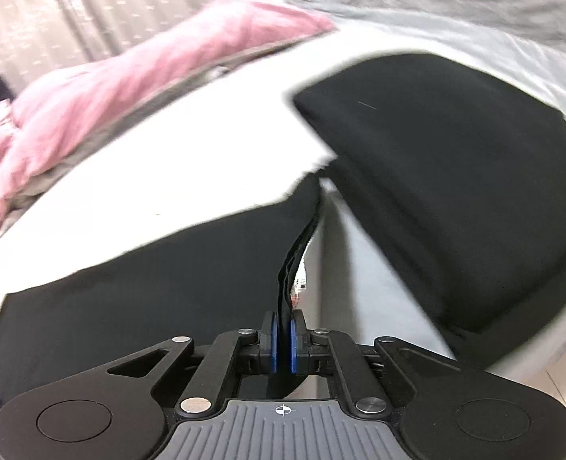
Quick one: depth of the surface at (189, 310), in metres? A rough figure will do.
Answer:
The surface at (189, 310) sits about 0.25 m away.
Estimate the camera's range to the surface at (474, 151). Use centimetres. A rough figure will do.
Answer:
Somewhere near 17 cm.
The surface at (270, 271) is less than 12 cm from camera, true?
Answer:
No.
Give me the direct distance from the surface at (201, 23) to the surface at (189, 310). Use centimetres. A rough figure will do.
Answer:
Just about 85 cm.
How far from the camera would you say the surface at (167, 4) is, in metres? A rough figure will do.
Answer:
About 1.68 m from the camera.
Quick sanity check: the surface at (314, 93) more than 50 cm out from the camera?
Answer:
No.
